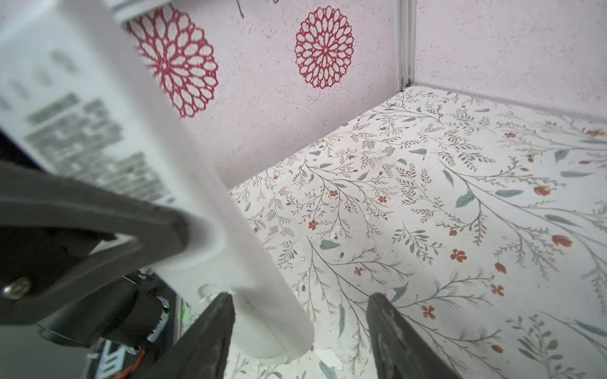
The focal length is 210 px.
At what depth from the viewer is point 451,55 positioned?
0.53 metres

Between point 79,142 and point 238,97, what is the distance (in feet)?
1.64

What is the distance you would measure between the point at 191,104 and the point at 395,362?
0.55 metres

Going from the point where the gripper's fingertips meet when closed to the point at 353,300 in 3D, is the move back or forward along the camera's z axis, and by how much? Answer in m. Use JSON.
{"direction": "forward", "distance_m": 0.174}

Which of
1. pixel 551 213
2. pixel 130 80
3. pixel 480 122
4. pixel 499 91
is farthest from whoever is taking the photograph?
pixel 499 91

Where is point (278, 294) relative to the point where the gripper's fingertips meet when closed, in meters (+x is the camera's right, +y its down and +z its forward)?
(-0.011, 0.003, 0.016)

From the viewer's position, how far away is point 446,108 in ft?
1.57

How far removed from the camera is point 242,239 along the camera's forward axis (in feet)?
0.30

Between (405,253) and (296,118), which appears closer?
(405,253)

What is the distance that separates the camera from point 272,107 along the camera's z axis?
1.852ft

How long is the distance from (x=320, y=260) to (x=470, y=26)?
568mm

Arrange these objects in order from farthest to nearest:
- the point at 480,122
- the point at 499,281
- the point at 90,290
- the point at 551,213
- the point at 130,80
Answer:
1. the point at 480,122
2. the point at 551,213
3. the point at 499,281
4. the point at 90,290
5. the point at 130,80

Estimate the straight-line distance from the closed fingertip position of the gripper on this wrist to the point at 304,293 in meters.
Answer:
0.22

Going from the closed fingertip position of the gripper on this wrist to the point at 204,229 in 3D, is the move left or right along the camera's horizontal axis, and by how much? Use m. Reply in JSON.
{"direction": "left", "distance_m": 0.037}

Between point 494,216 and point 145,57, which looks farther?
point 145,57

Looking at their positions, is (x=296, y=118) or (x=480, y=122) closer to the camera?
(x=480, y=122)

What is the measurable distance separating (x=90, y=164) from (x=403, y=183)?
39.2 cm

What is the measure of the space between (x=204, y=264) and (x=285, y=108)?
53.7 centimetres

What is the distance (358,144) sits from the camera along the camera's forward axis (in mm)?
495

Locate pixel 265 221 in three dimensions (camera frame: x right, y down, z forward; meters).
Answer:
(-0.071, 0.069, 0.418)

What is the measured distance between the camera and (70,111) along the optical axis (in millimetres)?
61

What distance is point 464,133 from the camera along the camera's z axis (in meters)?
0.41

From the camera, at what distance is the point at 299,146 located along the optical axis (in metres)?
0.65

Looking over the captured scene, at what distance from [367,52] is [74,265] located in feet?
2.29

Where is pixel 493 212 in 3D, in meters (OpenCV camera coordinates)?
(0.261, 0.037, 0.288)

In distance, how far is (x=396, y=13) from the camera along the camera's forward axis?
1.881 ft

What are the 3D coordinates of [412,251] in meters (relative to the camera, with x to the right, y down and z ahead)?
(0.150, 0.085, 0.287)
